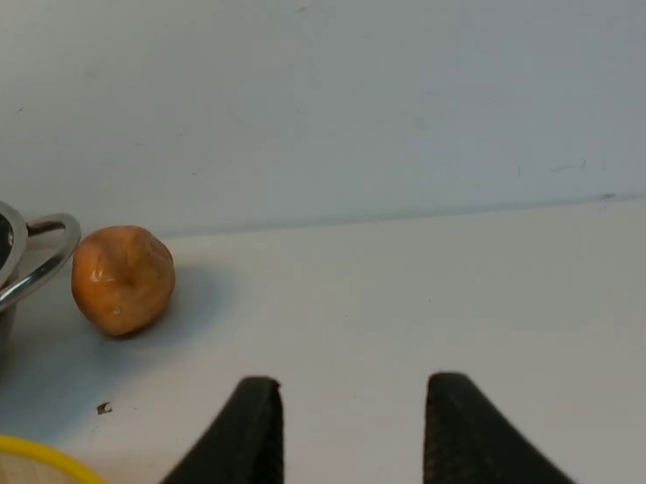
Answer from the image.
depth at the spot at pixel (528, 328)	45.2 centimeters
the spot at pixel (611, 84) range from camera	53.9 centimeters
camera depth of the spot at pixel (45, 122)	58.4 centimeters
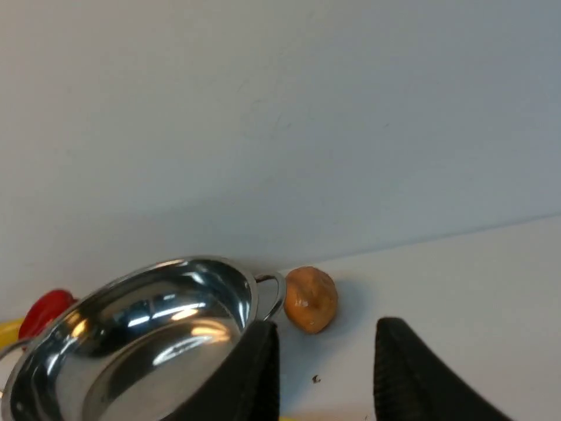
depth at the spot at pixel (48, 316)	68.7 centimeters
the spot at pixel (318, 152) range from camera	61.8 centimeters
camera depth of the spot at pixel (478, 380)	45.4 centimeters
